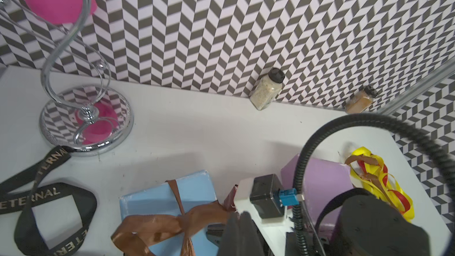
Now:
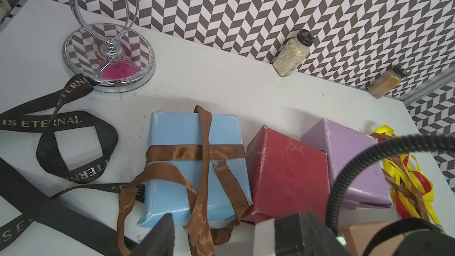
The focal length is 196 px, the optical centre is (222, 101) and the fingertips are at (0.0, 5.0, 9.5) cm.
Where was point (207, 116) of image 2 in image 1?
[175, 186]
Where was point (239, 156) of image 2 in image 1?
[215, 216]
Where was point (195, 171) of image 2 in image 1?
[169, 243]
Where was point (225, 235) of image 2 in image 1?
out of view
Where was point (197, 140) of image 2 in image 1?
[171, 207]
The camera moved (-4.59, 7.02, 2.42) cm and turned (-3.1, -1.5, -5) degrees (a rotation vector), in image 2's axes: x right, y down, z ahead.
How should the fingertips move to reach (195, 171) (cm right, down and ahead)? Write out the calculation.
In image 1: (169, 243)
Lens distortion: small, but non-square pixels can throw off triangulation
Depth: about 26.3 cm
Right of the camera: about -3.7 cm
Down from the camera: about 8.8 cm
From the fingertips = (right, down, depth) - fingertips = (-3.7, 8.8, 26.3) - (0.0, 5.0, 9.5) = (-3.7, 3.8, 16.8) cm
Between the fingers? no
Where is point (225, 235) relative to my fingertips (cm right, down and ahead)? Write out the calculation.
In image 1: out of view, so can't triangulate
Depth: about 29.0 cm
Right of the camera: about 0.3 cm
Down from the camera: about 18.5 cm
From the fingertips = (right, down, depth) - fingertips = (0.3, 18.5, 29.0) - (0.0, 5.0, 9.5) = (0.3, 13.5, 19.5) cm
Between the fingers? no
